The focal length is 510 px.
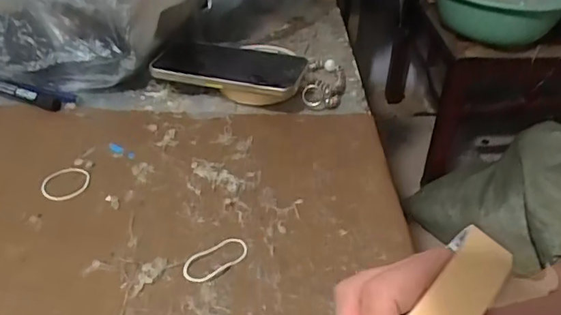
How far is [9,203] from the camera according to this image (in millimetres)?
426

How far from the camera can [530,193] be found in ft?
3.599

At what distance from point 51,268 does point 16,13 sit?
0.918 feet

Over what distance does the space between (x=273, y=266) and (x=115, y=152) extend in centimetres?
19.7

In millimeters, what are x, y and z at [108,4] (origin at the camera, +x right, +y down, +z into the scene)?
(-170, -151, 507)

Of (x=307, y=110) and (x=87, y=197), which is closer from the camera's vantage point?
(x=87, y=197)

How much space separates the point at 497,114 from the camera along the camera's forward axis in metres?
1.276

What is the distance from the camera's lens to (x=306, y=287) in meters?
0.356

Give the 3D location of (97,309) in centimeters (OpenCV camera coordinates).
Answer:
(-12.1, 10.0, 34.0)

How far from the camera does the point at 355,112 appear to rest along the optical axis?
0.540 metres

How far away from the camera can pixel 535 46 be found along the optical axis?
44.57 inches

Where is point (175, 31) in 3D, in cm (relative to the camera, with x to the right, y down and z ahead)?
(-11.5, -13.9, 56.4)

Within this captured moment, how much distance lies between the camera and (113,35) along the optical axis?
51.2 centimetres

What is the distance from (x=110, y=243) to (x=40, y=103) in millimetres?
222

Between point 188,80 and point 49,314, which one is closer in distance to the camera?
point 49,314

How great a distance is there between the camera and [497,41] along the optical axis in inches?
43.18

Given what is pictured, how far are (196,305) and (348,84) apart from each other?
32.4 cm

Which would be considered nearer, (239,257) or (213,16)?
(239,257)

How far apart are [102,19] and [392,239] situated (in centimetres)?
35.3

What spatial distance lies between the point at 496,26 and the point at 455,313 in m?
0.939

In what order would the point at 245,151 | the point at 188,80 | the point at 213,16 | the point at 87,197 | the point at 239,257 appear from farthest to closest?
the point at 213,16 > the point at 188,80 > the point at 245,151 > the point at 87,197 > the point at 239,257

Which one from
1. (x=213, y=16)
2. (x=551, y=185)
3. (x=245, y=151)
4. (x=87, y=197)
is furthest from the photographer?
(x=551, y=185)

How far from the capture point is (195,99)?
1.792ft
